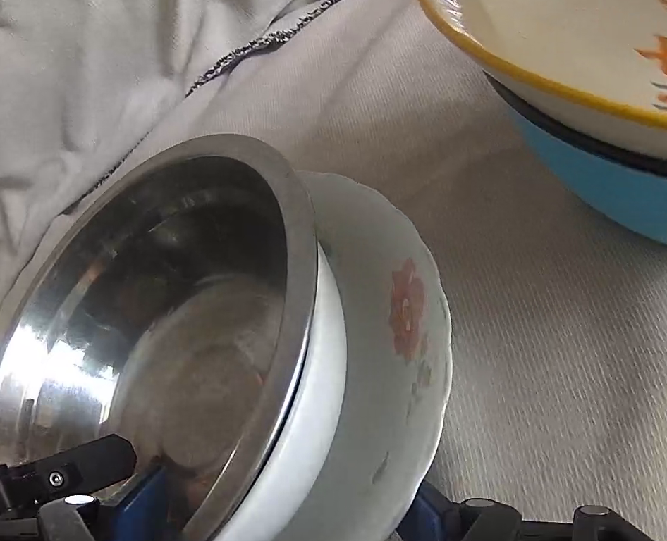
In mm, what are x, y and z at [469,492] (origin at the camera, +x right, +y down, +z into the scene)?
(44, 67, 150)

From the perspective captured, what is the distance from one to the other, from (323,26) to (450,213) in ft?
0.735

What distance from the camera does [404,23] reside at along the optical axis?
12.13 inches

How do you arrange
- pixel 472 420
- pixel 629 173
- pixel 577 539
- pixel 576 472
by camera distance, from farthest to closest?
pixel 472 420, pixel 576 472, pixel 629 173, pixel 577 539

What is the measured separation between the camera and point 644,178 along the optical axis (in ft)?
0.347

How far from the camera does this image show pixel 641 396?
0.456 feet

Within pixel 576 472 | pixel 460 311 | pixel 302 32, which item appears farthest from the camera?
pixel 302 32

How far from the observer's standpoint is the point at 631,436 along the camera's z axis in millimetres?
135

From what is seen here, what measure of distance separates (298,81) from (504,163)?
6.73 inches

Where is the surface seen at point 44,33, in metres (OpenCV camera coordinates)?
(-0.237, -0.214, 0.373)

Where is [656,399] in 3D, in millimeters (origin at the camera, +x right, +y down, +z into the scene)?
(99, 35, 136)

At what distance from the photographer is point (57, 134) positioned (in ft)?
1.437

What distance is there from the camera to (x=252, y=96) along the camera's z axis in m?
0.347

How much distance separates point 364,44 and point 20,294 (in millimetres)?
364

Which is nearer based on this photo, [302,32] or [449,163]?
[449,163]

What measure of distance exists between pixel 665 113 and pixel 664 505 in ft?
0.347

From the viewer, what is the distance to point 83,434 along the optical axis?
17.2cm

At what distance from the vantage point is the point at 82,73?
1.334 feet

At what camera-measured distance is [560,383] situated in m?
0.154

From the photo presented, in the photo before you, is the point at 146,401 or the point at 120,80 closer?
the point at 146,401

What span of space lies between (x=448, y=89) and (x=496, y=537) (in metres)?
0.224

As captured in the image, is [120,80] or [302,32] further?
[120,80]

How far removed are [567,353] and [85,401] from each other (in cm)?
16.8
